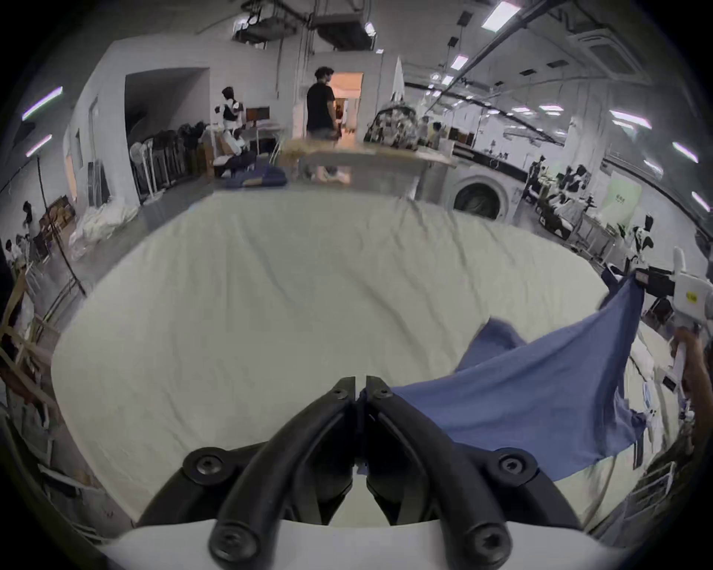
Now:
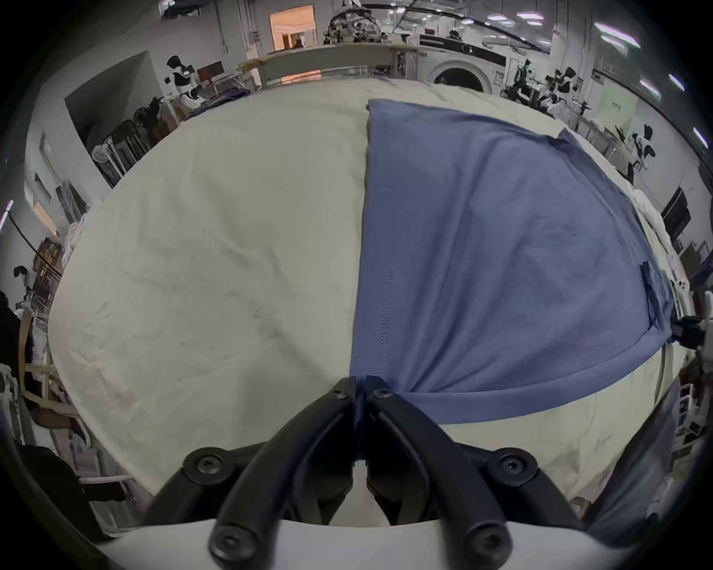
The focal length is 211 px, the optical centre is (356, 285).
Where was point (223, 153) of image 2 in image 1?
[257, 323]
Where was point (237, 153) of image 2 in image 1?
[271, 336]
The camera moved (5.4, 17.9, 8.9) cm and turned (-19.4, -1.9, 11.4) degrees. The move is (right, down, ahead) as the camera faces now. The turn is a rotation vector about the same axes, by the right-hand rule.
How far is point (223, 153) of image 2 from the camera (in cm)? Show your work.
Same point in image 1: (257, 323)
Lens distortion: too large to triangulate
Depth by eye ≈ 23.2 cm
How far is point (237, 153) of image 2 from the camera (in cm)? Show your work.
Same point in image 1: (271, 336)
Lens distortion: too large to triangulate
Depth by eye ≈ 22.5 cm
